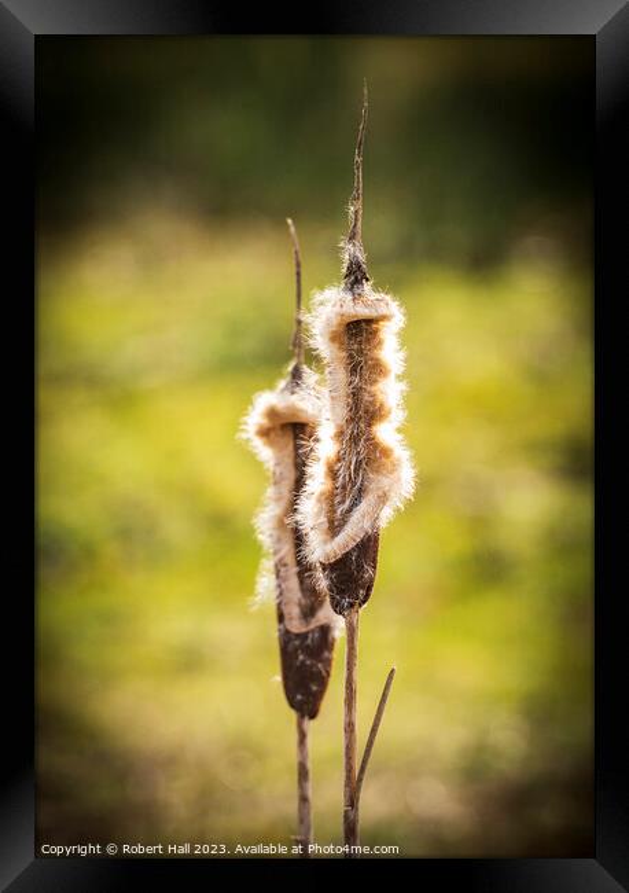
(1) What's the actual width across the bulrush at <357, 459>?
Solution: 4.1 centimetres.
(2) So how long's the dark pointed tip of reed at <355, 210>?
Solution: 9.2 centimetres.
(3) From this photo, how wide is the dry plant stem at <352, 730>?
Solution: 0.5 centimetres.
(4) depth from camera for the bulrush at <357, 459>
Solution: 62.5 centimetres.
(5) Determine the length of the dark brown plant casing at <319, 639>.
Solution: 16.5 centimetres.
